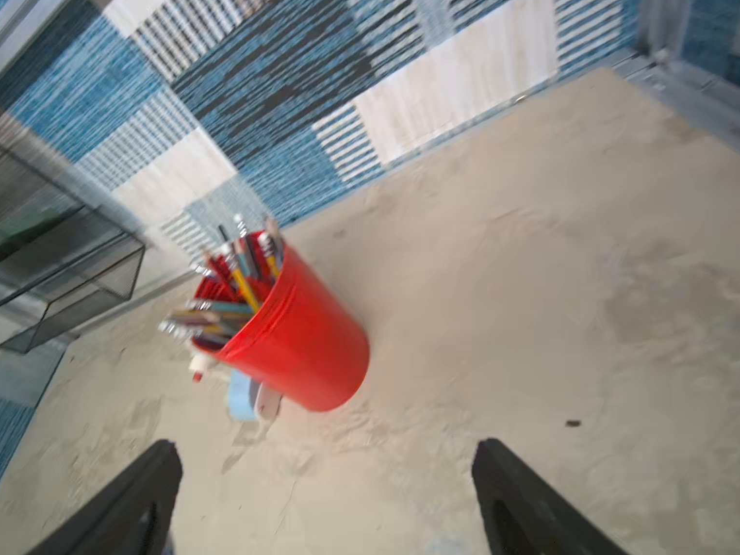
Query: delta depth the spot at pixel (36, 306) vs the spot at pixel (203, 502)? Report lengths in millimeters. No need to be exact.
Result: I'd say 298 mm.
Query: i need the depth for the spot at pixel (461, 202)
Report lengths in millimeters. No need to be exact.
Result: The depth is 421 mm.
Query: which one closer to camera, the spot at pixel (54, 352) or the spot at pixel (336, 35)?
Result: Looks like the spot at pixel (336, 35).
